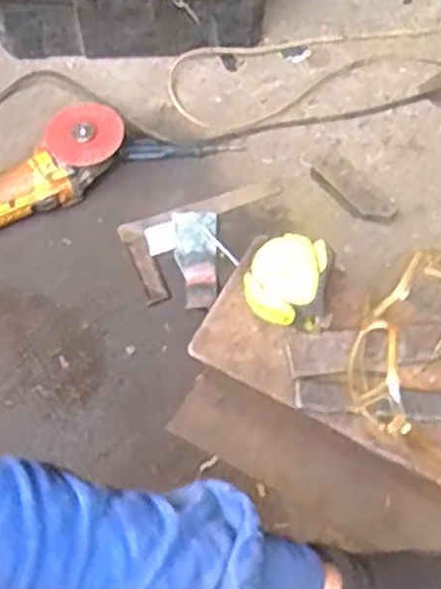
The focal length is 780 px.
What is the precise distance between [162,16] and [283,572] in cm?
81.3

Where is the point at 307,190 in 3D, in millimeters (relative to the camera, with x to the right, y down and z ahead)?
(111, -133, 1000)

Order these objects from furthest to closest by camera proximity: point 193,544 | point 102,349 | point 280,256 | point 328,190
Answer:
1. point 328,190
2. point 102,349
3. point 280,256
4. point 193,544

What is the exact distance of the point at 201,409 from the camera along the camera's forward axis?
0.849 meters

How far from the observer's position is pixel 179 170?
39.23 inches

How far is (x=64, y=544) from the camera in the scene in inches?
13.28

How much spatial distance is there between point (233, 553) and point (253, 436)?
470 mm

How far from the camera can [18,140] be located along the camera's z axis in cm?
103.8

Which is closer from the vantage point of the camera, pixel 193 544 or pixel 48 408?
pixel 193 544

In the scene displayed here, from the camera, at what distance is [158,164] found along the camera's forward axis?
995 millimetres

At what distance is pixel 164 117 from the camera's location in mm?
1061

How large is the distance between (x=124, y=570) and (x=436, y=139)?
0.830m

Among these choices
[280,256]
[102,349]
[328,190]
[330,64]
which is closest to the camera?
[280,256]

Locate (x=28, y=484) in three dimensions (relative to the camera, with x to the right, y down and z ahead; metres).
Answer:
(-0.086, 0.085, 0.348)

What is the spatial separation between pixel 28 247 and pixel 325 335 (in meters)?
0.460

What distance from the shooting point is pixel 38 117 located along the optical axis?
1058 millimetres

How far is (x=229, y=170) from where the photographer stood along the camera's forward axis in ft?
3.298

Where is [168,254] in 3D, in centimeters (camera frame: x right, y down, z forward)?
(-6.3, -4.9, 94.4)

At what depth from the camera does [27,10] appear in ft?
3.287

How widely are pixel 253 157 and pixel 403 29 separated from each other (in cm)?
32.1

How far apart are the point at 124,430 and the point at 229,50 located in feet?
1.821

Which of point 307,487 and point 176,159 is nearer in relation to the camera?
point 307,487

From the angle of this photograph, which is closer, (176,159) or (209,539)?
(209,539)
